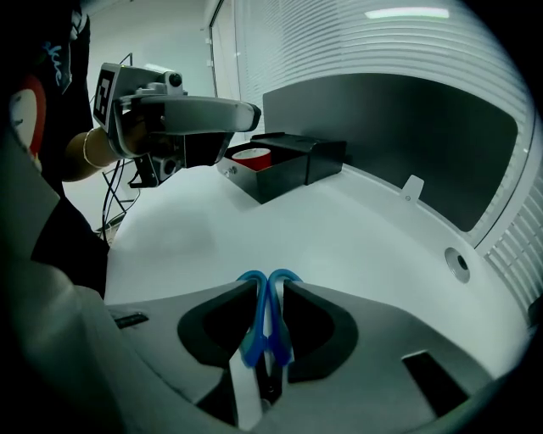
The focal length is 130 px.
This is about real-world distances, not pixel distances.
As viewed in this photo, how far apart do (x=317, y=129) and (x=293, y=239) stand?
1.206 feet

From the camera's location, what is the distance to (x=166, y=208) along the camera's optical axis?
0.732 feet

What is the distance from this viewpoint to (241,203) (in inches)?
8.60

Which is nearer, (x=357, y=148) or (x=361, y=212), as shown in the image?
(x=361, y=212)

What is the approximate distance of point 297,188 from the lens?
0.249 meters

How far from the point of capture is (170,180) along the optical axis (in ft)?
1.180

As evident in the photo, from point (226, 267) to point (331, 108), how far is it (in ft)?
1.404

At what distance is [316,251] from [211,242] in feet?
0.424

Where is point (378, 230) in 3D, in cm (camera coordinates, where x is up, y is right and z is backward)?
(-2.3, 15.4, -15.2)

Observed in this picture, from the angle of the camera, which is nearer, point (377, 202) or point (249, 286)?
point (249, 286)

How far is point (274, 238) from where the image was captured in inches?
6.13

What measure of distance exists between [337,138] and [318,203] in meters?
0.237

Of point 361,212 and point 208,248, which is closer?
point 208,248

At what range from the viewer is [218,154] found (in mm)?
134

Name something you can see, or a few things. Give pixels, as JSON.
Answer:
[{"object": "scissors", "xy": [259, 325]}]

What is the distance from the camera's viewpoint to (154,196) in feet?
0.921

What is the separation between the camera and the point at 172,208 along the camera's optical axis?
0.726 feet

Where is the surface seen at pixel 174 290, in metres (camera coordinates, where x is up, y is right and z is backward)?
(-0.079, -0.102, -0.104)
